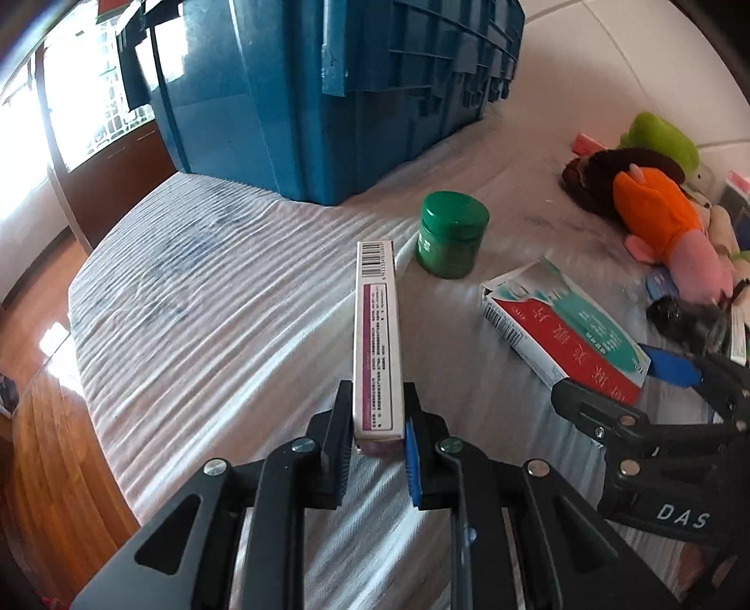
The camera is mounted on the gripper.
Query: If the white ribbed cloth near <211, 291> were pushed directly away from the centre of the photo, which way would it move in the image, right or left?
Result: left
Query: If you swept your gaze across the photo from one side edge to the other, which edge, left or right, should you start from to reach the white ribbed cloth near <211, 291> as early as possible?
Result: left
